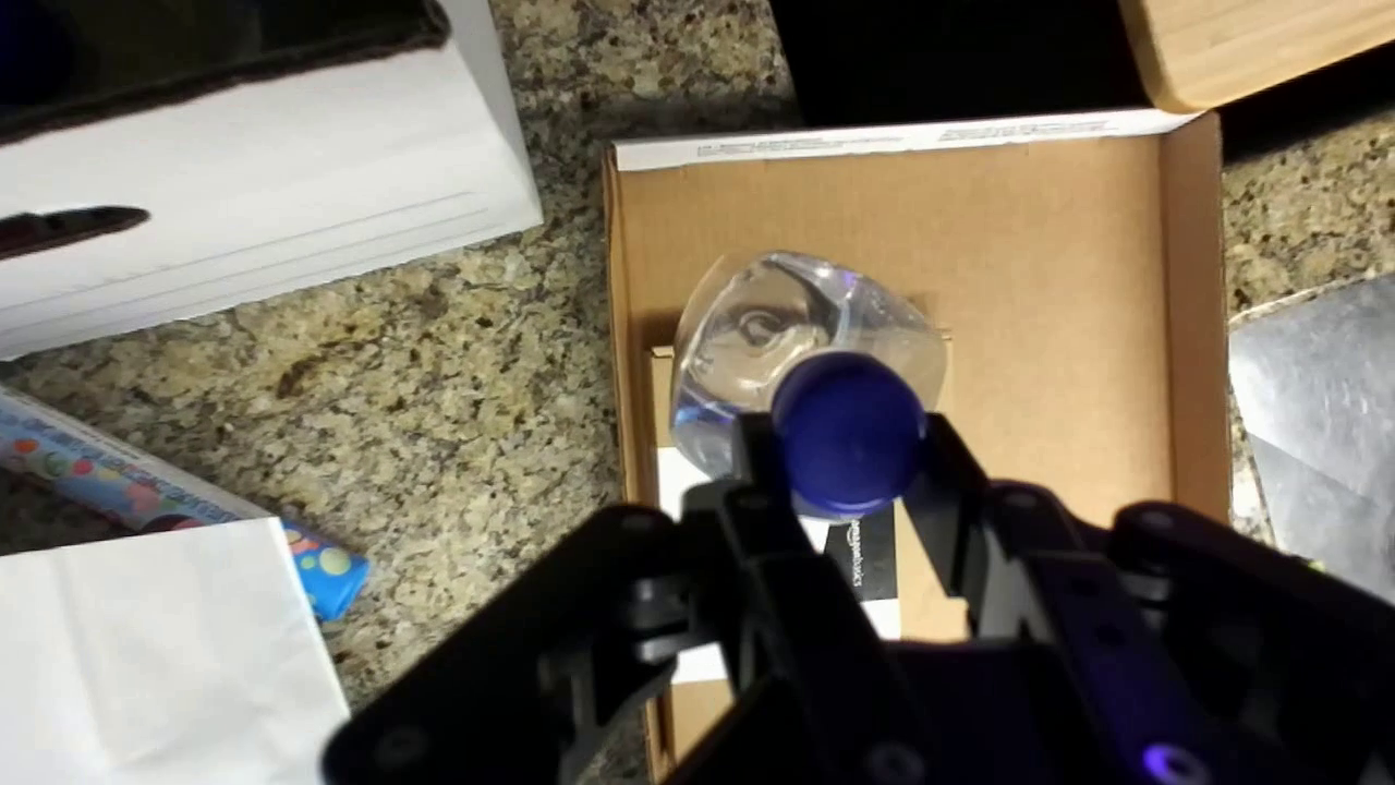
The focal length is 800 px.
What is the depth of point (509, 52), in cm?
42.9
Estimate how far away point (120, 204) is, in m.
0.229
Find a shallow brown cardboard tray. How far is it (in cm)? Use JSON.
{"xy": [1048, 236], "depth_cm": 45.4}
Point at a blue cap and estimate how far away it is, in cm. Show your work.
Pixel: (845, 407)
Endpoints: (831, 352), (874, 510)
Size in pixels = √((874 - 831)² + (510 - 352)²) = 164 px
Actual size ≈ 3.2 cm
Depth = focal length × actual size / size in pixels = 800 × 3.2 / 164 = 15.6 cm
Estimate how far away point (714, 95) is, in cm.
44.0
